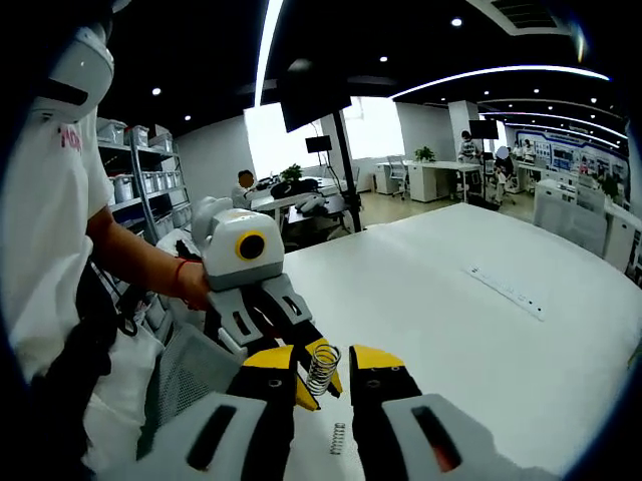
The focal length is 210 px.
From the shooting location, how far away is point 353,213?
3.528 feet

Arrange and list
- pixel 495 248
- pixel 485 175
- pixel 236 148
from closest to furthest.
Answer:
pixel 495 248 < pixel 485 175 < pixel 236 148

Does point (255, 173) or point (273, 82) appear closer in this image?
point (273, 82)

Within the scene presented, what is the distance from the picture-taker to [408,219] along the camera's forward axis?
0.913 metres

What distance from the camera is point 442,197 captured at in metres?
3.762

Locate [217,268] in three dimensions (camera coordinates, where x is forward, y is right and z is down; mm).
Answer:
(160, -89, 16)

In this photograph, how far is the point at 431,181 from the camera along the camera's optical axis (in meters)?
3.470

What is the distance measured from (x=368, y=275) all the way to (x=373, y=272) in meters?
0.022

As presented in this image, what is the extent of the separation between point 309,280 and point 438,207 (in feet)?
11.465

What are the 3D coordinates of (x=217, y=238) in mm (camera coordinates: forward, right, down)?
(152, -85, -8)

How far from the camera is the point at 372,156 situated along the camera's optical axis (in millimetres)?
4762

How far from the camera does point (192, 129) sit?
344.0 cm

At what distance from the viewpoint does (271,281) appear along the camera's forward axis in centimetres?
20.4

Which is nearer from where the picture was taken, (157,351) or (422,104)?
(157,351)

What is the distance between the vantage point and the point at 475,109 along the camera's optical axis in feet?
11.937

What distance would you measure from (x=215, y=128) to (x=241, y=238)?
4853 mm

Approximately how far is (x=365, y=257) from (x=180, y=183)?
124.56 inches
